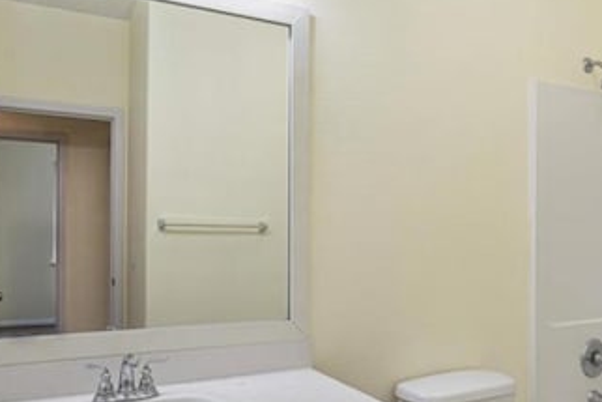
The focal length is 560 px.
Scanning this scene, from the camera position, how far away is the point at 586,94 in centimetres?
248

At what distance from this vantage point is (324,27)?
193 centimetres

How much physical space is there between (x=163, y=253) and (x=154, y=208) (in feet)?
0.45

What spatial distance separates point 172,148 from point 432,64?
1.04 metres

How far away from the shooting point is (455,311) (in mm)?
2118

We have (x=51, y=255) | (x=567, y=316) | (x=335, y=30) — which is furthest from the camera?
(x=567, y=316)

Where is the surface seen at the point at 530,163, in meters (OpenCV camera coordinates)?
(0.96, -0.15, 2.33)

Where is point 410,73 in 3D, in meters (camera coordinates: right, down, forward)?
(0.41, -0.46, 2.08)

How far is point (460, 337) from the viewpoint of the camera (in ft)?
6.96

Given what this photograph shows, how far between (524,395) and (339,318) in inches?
38.4

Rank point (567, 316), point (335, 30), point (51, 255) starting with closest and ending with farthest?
point (51, 255) → point (335, 30) → point (567, 316)

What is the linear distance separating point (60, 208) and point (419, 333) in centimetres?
129

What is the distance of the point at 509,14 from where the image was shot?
7.64 feet

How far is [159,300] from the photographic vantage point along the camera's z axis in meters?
1.65

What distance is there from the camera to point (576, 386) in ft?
7.70

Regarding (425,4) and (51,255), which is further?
(425,4)

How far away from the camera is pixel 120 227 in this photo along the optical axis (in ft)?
5.38

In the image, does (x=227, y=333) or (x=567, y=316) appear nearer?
(x=227, y=333)

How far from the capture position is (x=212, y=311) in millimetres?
1707

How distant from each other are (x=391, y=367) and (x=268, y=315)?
1.75ft

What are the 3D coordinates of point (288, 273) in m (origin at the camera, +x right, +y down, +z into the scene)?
(-0.04, 0.24, 1.81)

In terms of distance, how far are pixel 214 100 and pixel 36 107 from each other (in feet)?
1.66

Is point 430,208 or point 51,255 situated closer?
point 51,255
